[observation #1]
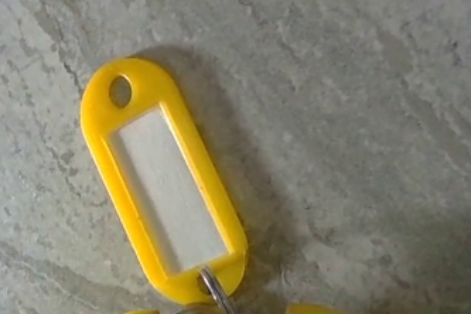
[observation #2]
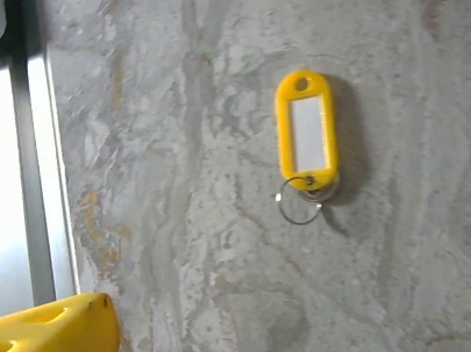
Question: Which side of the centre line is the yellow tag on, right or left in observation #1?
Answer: left

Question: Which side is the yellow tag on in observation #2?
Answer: right

